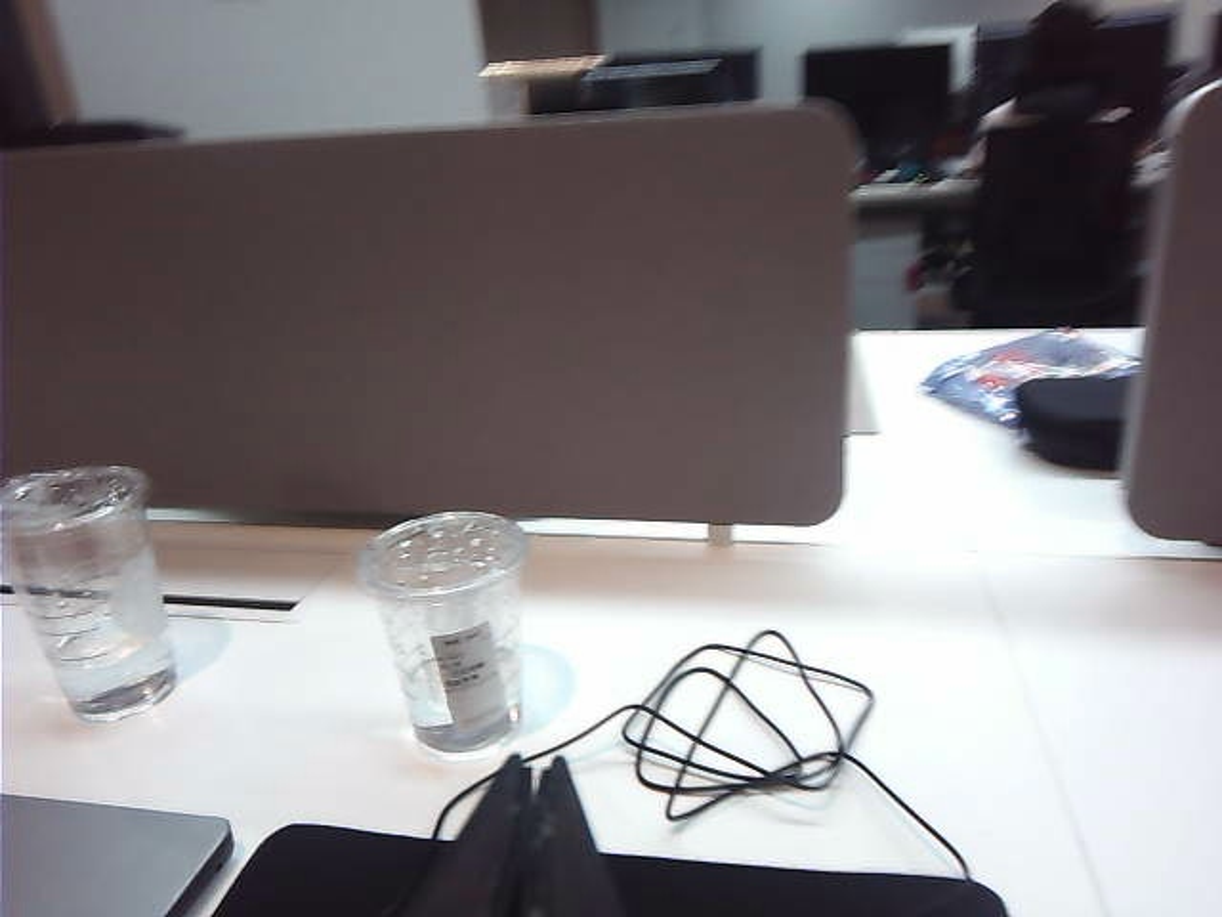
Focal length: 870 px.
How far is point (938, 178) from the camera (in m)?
3.586
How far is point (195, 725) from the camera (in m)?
0.549
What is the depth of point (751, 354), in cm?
65.6
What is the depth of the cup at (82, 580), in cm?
55.0
